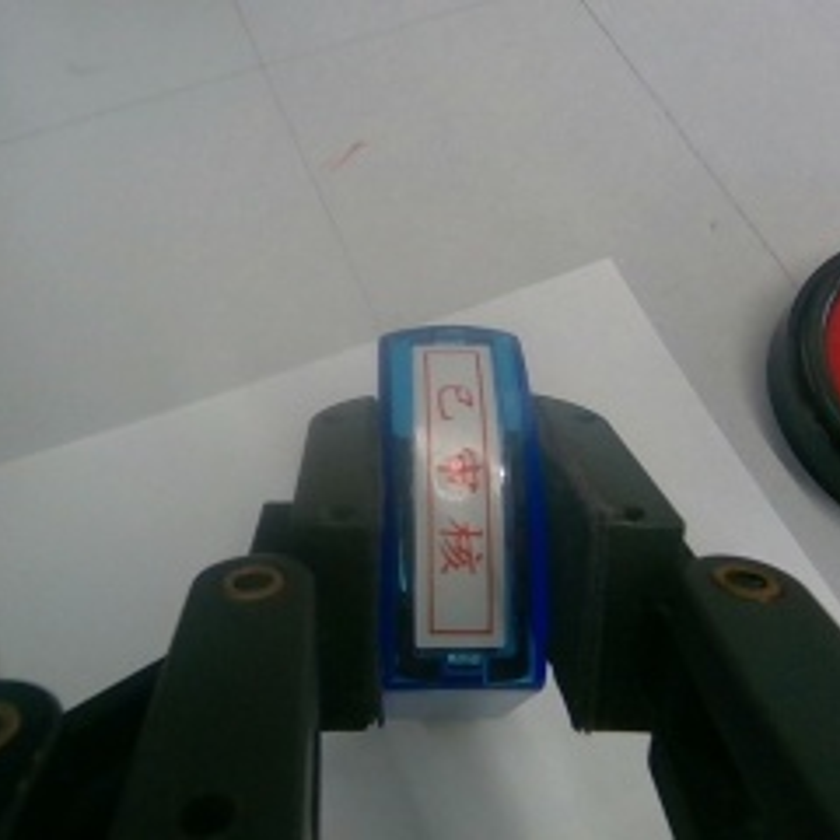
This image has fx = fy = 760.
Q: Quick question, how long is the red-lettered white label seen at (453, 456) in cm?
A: 3.4 cm.
